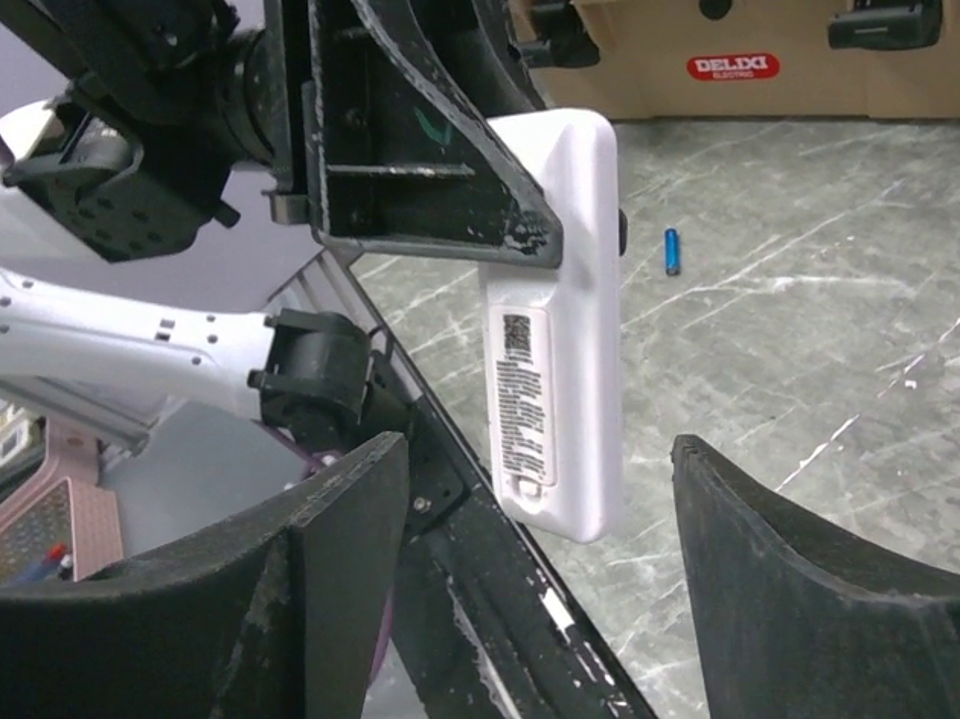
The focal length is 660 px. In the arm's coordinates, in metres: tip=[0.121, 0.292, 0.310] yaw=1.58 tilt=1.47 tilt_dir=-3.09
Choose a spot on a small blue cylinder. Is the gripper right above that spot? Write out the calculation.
Small blue cylinder: at (672, 236)
Spot straight below the gripper: (774, 662)
Offset right in the image ≈ -0.023 m
Offset up in the image ≈ 0.328 m
Image right, in the arm's axes = (cos(yaw), sin(yaw)) = (cos(1.58), sin(1.58)) = (-0.009, 1.000)
Image up, in the arm's axes = (-sin(yaw), cos(yaw)) = (-1.000, -0.009)
Move = offset right · image right + offset up · image up = -0.023 · (-0.009, 1.000) + 0.328 · (-1.000, -0.009) = (-0.328, -0.026) m
New position = tip + move = (0.121, 0.292) + (-0.328, -0.026) = (-0.207, 0.266) m
Distance to move = √((-0.328)² + (-0.026)²) = 0.329 m
Lined up (within 0.02 m)? 0.329 ≥ 0.02, so no
